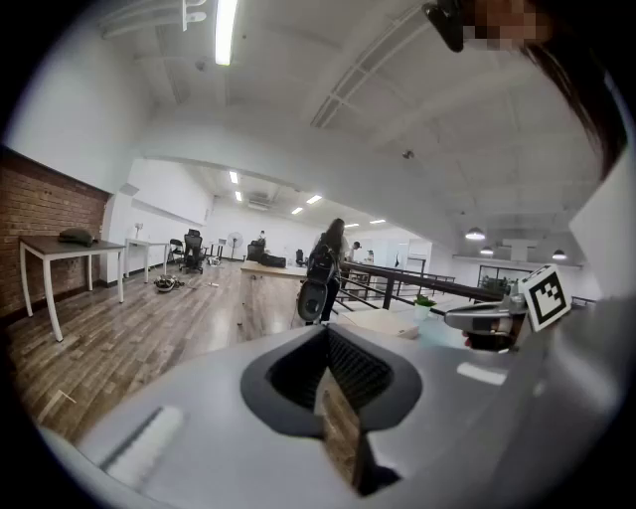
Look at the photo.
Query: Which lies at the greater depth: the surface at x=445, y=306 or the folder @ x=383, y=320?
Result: The surface at x=445, y=306, it's more distant.
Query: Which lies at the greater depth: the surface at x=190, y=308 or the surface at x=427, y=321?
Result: The surface at x=190, y=308, it's more distant.
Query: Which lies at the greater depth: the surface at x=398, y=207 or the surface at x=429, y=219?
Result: The surface at x=429, y=219, it's more distant.
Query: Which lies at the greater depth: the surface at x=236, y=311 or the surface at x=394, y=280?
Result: The surface at x=236, y=311, it's more distant.
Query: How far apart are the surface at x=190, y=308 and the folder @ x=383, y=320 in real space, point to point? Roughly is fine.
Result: They're about 239 cm apart.
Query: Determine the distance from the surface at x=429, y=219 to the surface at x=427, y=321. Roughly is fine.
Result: Roughly 430 cm.
